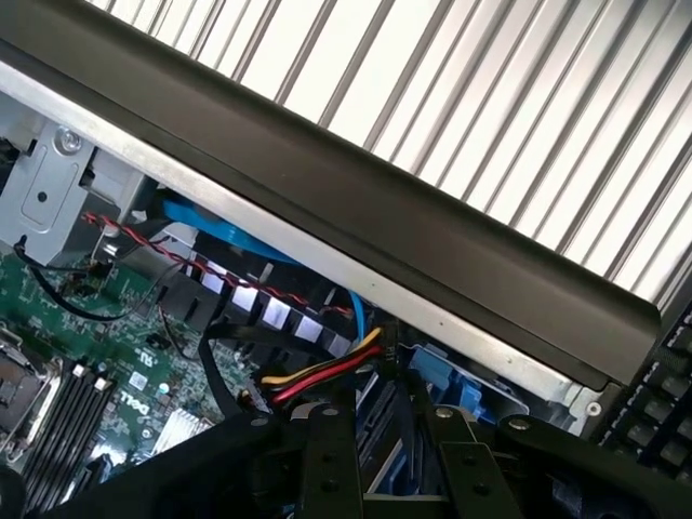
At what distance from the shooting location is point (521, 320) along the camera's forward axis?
15.1cm

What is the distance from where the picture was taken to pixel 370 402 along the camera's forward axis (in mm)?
183

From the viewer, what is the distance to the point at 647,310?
15.1 centimetres

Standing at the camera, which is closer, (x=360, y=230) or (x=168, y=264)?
(x=360, y=230)

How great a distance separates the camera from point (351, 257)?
0.521 feet

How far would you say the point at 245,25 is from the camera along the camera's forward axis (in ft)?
1.096

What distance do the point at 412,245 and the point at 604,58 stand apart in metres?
0.267

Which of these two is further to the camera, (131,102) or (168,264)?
(168,264)

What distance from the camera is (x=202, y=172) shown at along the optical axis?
6.45 inches

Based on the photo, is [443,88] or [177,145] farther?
[443,88]

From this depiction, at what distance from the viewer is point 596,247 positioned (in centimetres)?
31.2

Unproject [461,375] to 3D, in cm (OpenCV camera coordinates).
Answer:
(5.3, 5.1, 19.4)

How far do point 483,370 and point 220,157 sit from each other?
5.15 inches

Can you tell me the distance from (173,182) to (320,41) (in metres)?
0.221

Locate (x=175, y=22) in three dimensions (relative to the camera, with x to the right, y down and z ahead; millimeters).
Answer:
(-137, -195, 338)

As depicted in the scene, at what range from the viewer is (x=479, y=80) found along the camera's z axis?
318 mm

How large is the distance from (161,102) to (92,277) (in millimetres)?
230

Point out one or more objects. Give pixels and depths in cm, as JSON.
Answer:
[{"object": "disk", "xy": [380, 458], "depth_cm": 18.1}]
